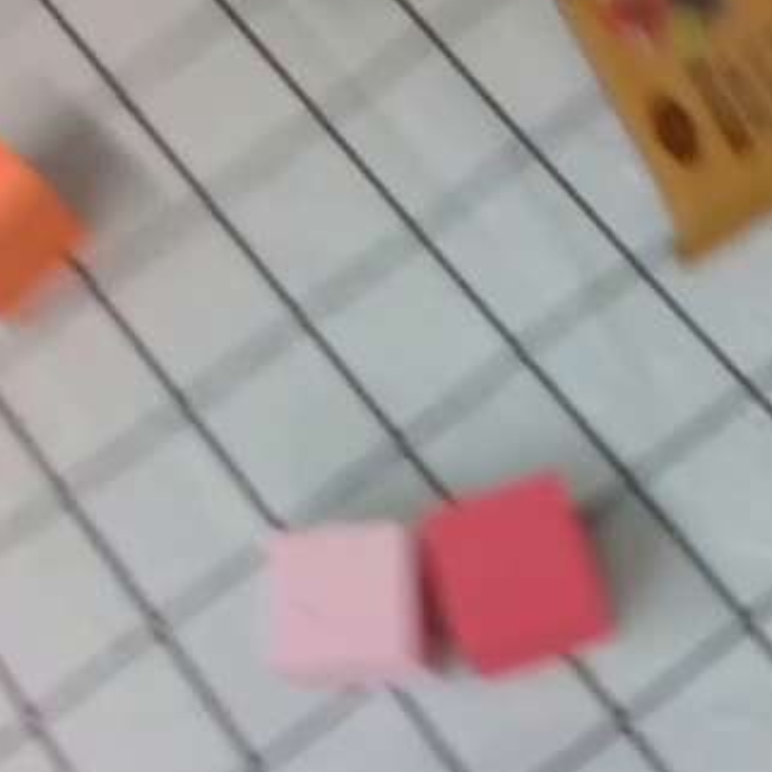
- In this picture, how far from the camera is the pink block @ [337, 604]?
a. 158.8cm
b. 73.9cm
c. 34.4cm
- c.
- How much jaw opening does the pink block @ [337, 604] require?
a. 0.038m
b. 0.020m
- a.
